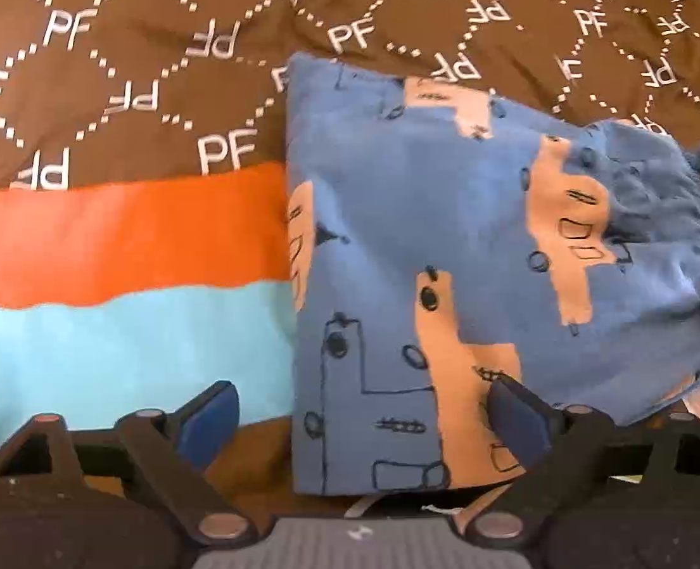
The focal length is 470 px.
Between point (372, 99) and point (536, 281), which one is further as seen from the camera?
point (372, 99)

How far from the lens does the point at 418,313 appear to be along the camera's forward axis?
16.6cm

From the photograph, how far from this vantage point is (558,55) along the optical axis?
0.976ft

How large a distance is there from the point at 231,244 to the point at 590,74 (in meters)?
0.294

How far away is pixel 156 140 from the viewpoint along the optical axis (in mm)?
234

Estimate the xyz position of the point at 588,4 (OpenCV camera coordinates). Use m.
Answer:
(0.206, -0.243, 0.317)

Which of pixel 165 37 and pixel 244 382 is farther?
pixel 165 37

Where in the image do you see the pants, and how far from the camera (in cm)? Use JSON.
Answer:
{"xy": [458, 273], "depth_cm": 17.2}

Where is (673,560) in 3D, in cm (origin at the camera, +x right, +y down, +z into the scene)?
(4.1, 3.6, 4.2)

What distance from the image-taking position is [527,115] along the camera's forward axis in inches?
8.20

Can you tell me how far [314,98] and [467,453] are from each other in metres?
0.175

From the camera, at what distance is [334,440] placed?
0.495ft

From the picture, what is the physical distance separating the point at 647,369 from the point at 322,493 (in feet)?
0.438

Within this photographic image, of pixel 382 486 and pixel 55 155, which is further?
pixel 55 155

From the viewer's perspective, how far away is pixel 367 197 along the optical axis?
0.185 m

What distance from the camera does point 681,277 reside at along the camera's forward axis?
0.559 ft

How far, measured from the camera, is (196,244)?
203mm

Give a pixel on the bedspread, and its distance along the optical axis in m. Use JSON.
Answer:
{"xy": [59, 228], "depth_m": 0.192}

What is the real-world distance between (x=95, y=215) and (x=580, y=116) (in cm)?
30.3
